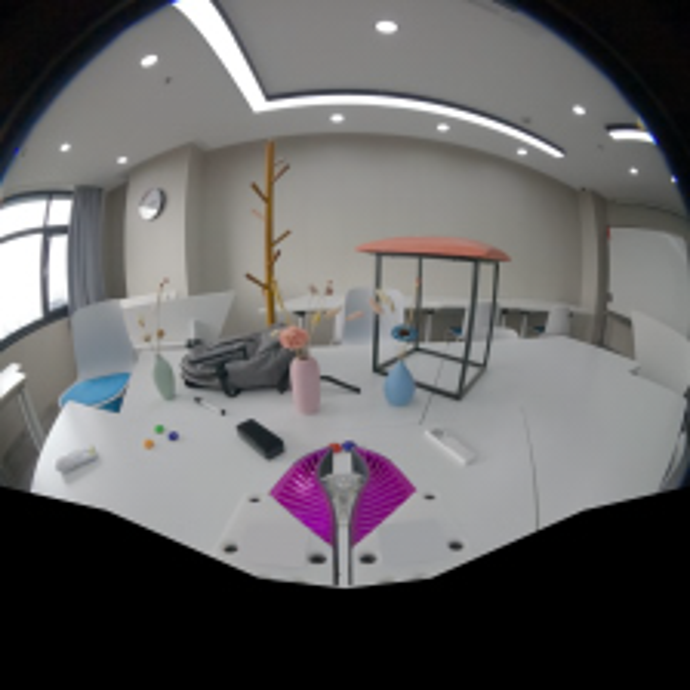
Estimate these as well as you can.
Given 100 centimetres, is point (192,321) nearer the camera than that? no
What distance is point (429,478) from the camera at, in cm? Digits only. 50.5
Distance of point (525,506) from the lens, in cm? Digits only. 37.0
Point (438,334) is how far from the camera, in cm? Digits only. 322.1
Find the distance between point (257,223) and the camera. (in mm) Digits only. 2852
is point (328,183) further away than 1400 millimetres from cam yes
